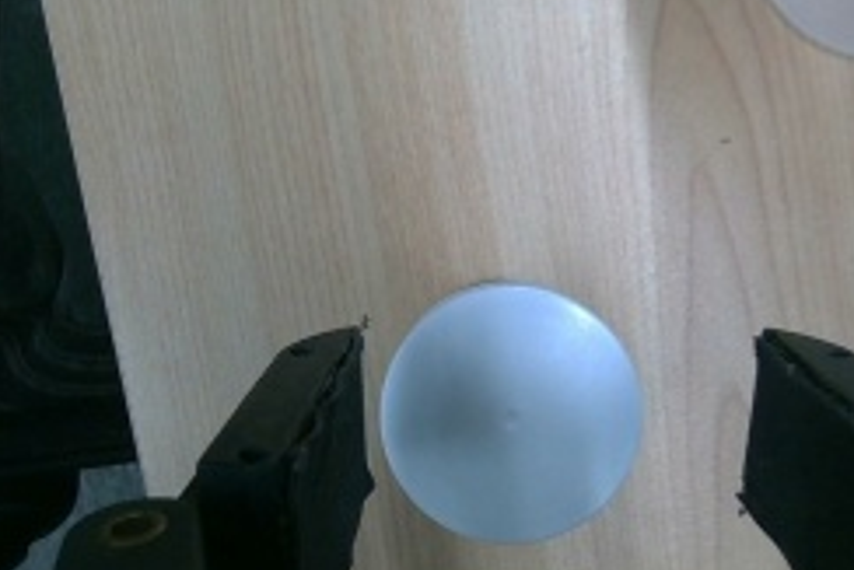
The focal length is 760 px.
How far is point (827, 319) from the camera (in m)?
0.169
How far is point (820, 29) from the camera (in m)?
0.163
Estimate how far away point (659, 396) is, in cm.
17.1
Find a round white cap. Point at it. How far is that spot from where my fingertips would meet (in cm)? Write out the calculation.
Where the fingertips would meet: pixel (552, 379), depth ≈ 11.2 cm
Round white cap: pixel (512, 410), depth ≈ 11.7 cm
Forward = object depth - fingertip depth = 11.7 - 11.2 = 0.5 cm
Right of the fingertips ≈ -0.6 cm
Down from the fingertips ≈ 0.5 cm
Straight-line distance = sqrt(forward^2 + right^2 + down^2) = sqrt(0.5^2 + (-0.6)^2 + 0.5^2) = 0.9 cm
